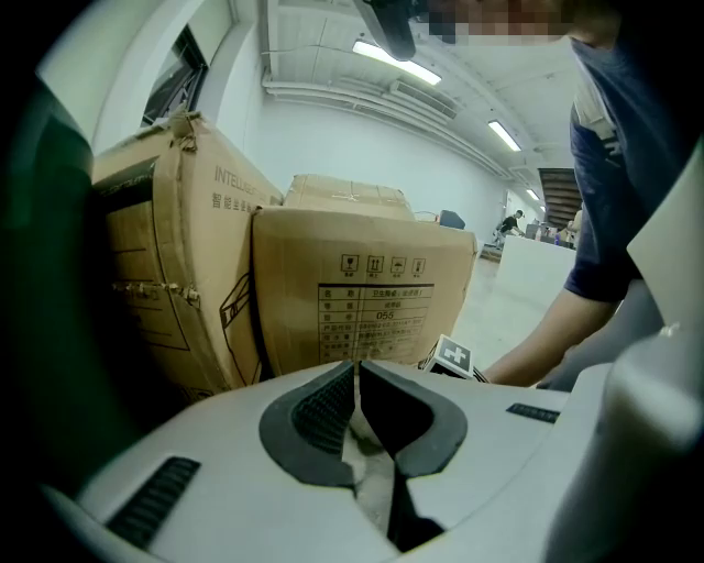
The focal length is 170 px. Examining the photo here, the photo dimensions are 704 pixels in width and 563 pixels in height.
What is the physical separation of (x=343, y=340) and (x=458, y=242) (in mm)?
373

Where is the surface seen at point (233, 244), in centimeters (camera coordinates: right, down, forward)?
(-18.3, -5.7, 21.7)

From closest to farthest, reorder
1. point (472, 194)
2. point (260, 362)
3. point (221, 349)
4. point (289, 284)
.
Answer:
point (221, 349) → point (289, 284) → point (260, 362) → point (472, 194)

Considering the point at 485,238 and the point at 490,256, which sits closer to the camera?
the point at 490,256

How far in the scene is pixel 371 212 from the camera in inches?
25.20

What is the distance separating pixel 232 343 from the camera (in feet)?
0.738

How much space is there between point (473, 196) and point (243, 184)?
16.416 ft

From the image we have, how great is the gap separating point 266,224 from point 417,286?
0.345 m

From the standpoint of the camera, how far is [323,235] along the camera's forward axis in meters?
0.302

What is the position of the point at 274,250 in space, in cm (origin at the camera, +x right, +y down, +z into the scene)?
(-15.1, -6.1, 29.5)

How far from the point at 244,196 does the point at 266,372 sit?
433 millimetres

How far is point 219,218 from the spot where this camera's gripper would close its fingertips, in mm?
231

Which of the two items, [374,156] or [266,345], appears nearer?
[266,345]

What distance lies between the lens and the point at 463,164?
307.6cm

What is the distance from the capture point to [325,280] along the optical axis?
33.1 cm

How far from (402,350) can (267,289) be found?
1.261 ft

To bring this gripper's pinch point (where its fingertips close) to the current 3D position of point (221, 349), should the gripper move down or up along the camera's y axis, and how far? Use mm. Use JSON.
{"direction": "down", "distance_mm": 42}

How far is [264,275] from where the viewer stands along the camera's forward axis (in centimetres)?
30.7

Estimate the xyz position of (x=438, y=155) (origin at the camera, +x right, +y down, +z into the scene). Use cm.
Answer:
(178.6, -270.9, 283.0)

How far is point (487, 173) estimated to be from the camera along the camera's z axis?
3.391m

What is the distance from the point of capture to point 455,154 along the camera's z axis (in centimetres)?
293.5

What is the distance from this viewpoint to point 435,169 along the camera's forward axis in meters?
2.920

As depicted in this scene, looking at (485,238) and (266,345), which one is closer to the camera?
(266,345)

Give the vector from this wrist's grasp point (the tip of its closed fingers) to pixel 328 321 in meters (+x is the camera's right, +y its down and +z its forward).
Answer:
(-0.067, 0.036, 0.258)

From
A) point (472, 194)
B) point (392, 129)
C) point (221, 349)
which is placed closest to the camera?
point (221, 349)

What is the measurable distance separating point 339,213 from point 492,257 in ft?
16.097

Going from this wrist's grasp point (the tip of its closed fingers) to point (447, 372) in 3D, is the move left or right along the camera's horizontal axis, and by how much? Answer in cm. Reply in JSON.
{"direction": "right", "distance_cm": 12.1}
